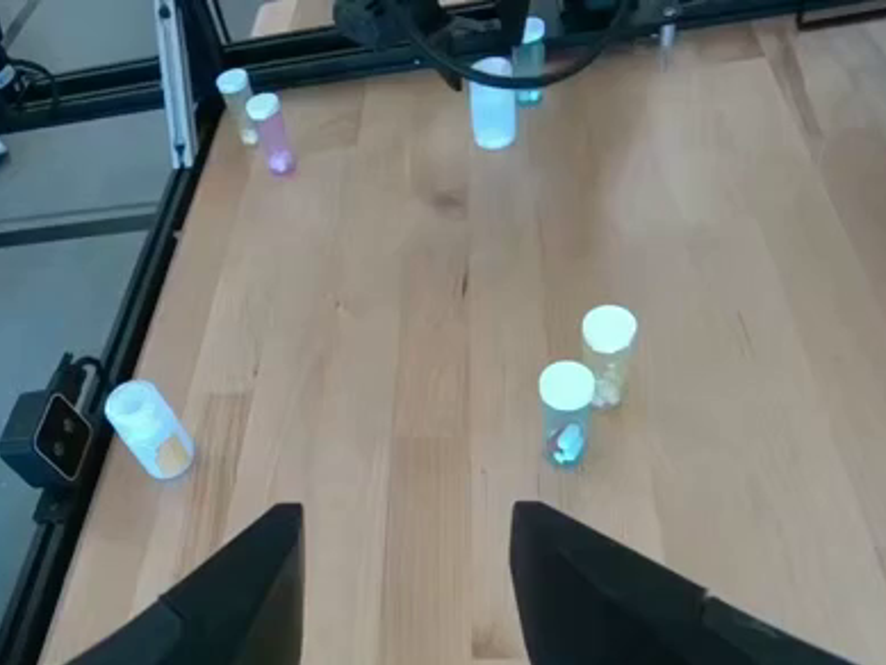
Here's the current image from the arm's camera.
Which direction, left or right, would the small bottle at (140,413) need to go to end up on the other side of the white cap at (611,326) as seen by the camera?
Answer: right
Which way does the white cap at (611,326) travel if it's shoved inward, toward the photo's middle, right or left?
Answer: left
